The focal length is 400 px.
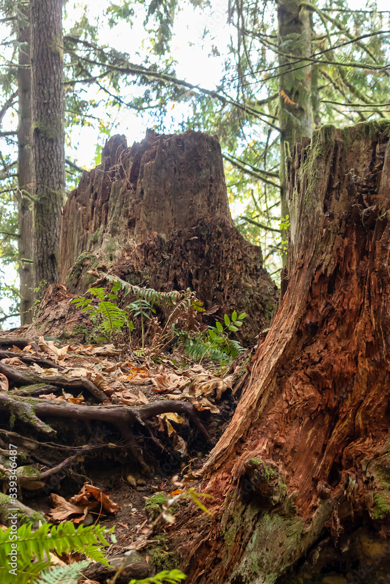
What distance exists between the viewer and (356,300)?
89.8 inches

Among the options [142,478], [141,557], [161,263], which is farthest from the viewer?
[161,263]

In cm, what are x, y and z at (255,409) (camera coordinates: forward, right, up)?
(219, 33, -64)

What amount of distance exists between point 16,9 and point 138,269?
8421 millimetres

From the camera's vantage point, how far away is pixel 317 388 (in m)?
2.20

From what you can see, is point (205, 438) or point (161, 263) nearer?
point (205, 438)

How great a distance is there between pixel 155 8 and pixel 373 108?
4.75 meters

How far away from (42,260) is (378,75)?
725cm

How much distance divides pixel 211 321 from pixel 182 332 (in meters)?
0.72

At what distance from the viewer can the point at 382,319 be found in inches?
85.4

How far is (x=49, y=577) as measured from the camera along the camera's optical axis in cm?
126

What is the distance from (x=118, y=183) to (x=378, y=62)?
535 centimetres

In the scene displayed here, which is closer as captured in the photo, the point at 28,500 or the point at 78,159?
the point at 28,500

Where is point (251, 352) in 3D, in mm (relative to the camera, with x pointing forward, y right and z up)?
(3107, 432, -465)

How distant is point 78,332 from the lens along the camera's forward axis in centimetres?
459

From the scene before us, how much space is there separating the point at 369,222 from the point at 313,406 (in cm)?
111

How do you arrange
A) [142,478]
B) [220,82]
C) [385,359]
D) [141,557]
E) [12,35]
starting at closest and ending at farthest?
[141,557]
[385,359]
[142,478]
[220,82]
[12,35]

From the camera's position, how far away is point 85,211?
6035 millimetres

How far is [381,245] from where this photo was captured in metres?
2.28

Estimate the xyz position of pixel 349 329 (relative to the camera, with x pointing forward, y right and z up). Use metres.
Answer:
(2.27, 0.87, -0.21)

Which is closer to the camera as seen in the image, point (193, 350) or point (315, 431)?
point (315, 431)

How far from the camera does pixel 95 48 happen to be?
929 cm

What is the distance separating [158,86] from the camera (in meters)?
8.68
